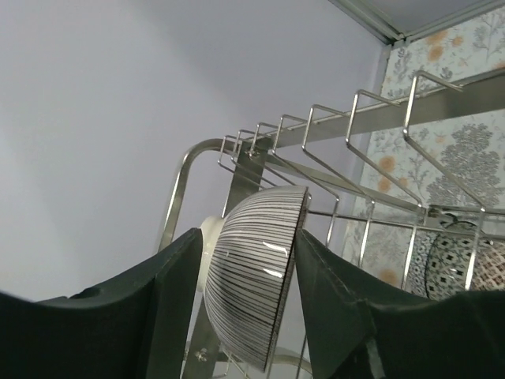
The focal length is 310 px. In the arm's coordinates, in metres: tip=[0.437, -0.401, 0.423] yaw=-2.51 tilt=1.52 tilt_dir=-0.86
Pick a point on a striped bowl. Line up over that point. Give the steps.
Striped bowl: at (256, 269)
Going straight down, the gripper lands at: (246, 232)
Offset right in the picture ≈ 0.005 m
Offset up in the picture ≈ -0.020 m
Picture right, in the arm's axes = (cos(yaw), sin(yaw)) = (cos(-2.51), sin(-2.51)) = (-0.807, -0.590)
Picture up, in the arm's axes = (-sin(yaw), cos(yaw)) = (0.590, -0.807)
Move = offset right × picture right + offset up × picture up = 0.005 × (-0.807, -0.590) + (-0.020) × (0.590, -0.807) = (-0.016, 0.013) m
Goal = tip + move = (0.437, -0.401) + (-0.016, 0.013) = (0.421, -0.388) m
Length of the move = √((-0.016)² + 0.013²) = 0.021 m
Lined up before moving (within 0.02 m)? 0.021 ≥ 0.02, so no
